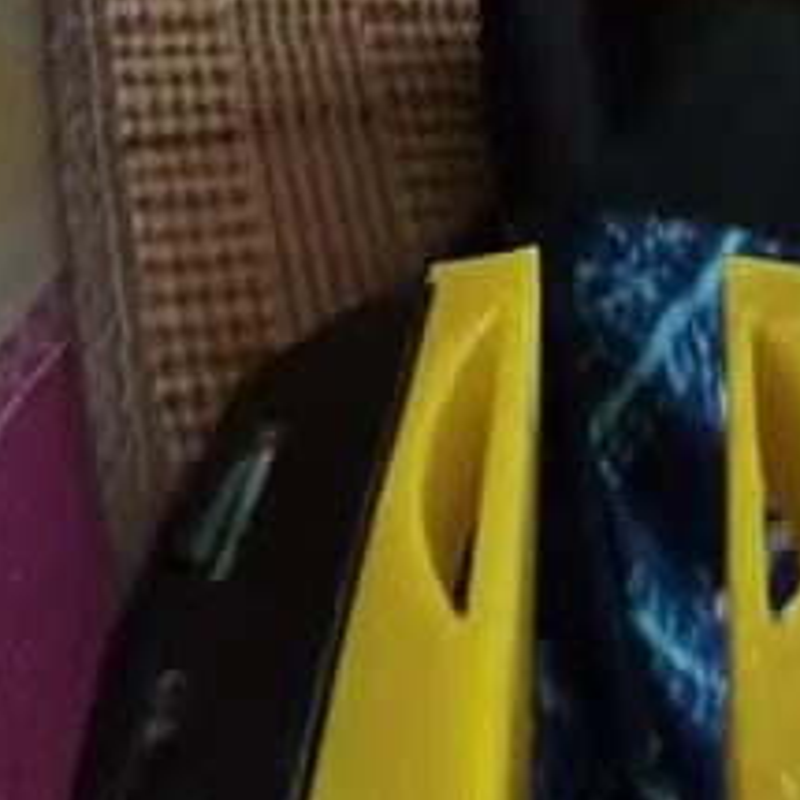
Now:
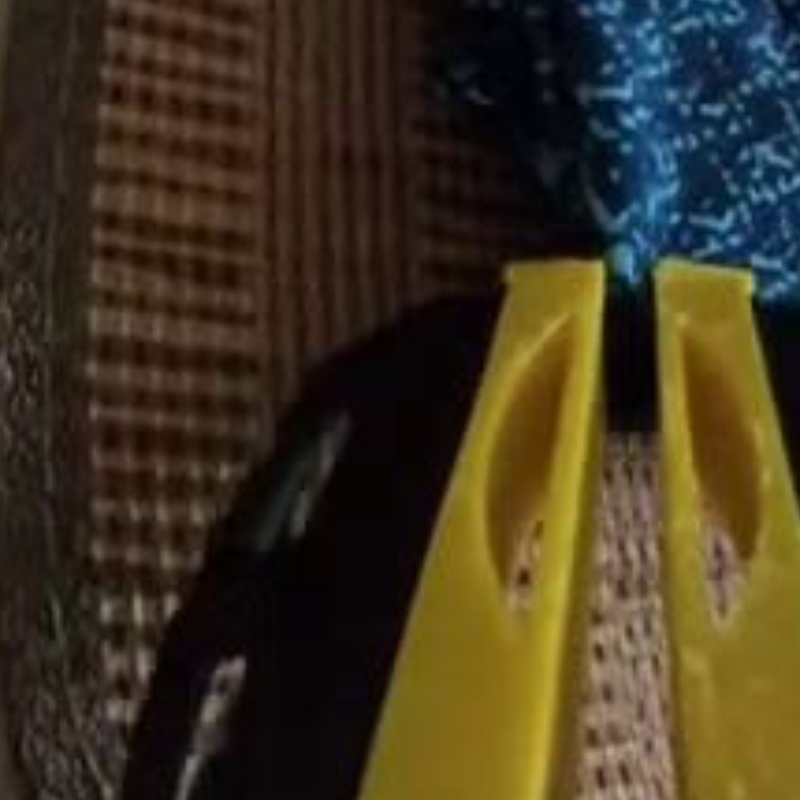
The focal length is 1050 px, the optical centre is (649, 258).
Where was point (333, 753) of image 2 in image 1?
on the gripper
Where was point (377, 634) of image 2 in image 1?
on the gripper
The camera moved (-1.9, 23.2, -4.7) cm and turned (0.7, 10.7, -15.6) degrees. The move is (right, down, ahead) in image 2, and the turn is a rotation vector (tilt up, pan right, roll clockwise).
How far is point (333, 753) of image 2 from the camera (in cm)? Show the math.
In image 1: it moves with the camera, so can't triangulate
Depth by eye: about 6.8 cm
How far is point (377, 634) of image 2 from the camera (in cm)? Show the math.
In image 1: it moves with the camera, so can't triangulate
Depth by eye: about 7.6 cm
